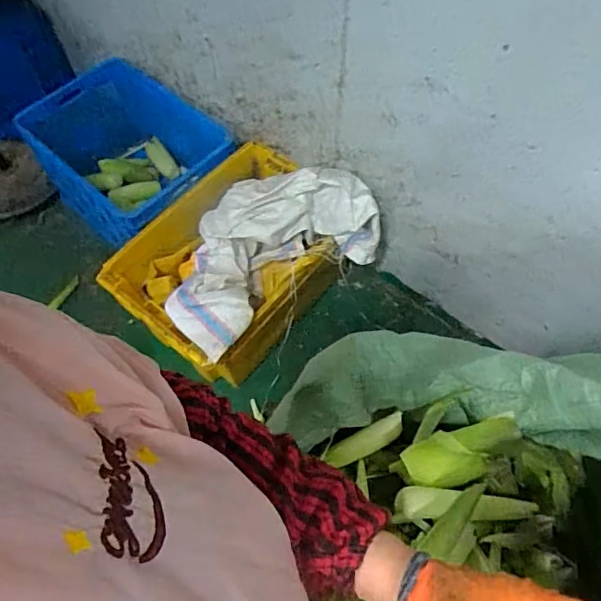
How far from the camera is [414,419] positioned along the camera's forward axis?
2.784 ft

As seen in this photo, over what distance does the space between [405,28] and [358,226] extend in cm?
47.7

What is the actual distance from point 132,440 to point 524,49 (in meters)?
0.864

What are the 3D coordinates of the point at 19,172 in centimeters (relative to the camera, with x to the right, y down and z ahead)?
(-116.3, -53.2, 211.1)

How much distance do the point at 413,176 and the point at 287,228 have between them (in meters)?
0.333

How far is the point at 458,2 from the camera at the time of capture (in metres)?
0.827

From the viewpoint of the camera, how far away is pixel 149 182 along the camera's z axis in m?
1.859

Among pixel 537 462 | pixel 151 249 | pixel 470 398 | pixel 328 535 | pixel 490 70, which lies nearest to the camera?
pixel 328 535

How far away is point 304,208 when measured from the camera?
4.381 ft

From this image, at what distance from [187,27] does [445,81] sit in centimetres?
95.5

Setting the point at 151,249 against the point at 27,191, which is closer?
the point at 151,249

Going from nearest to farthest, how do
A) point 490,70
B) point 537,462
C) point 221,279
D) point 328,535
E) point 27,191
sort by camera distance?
point 328,535 < point 490,70 < point 537,462 < point 221,279 < point 27,191

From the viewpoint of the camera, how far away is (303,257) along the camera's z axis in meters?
1.299

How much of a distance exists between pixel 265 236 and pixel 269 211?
0.068m

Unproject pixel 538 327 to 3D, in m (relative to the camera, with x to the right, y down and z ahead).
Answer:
(0.584, 0.066, 1.247)

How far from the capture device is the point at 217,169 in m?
1.589

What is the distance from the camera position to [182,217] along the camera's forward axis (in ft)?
4.888

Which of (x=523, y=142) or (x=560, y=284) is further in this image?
(x=560, y=284)

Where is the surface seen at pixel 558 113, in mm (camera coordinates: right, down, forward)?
(444, -324, 873)

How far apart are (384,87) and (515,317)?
2.136 ft

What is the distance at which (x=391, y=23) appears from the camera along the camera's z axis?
3.092ft

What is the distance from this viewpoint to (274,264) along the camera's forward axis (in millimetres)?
1354

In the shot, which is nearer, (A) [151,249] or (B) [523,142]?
(B) [523,142]
